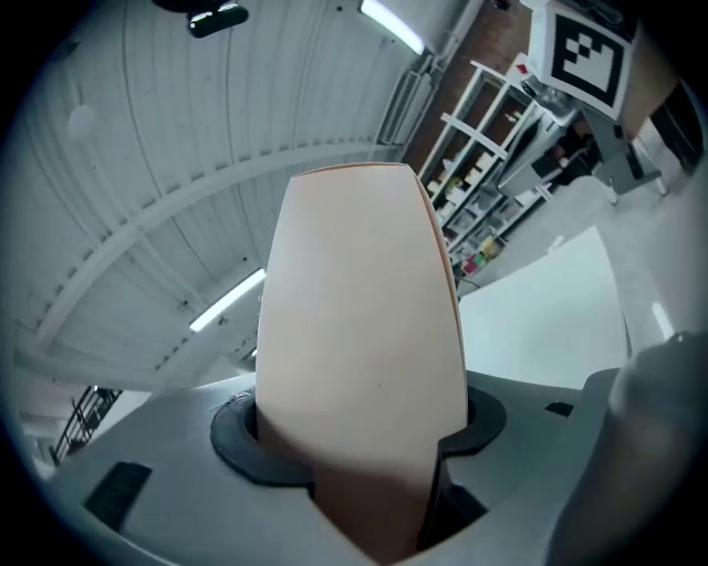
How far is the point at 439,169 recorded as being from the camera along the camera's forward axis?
2622 mm

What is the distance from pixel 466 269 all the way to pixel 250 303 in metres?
4.308

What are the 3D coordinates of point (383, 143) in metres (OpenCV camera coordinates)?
(0.453, -2.541, 2.502)

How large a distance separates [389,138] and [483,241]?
8.133 ft

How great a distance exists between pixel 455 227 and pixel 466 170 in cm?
102.9

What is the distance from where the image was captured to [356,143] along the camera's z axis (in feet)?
7.383

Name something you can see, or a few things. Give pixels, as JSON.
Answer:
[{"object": "board", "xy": [360, 332]}]

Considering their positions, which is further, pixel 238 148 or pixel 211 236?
pixel 211 236

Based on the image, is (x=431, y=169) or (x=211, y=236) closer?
(x=211, y=236)

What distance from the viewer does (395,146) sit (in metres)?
2.766

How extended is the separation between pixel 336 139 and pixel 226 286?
2.777 metres

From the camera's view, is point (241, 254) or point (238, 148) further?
point (241, 254)

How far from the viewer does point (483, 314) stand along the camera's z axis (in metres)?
0.516

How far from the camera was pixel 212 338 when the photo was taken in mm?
2594

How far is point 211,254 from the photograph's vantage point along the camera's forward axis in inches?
66.57

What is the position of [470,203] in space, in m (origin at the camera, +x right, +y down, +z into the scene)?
(1.858, -1.311, 2.319)

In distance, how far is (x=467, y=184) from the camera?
2.322 meters

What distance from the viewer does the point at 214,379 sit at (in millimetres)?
2711
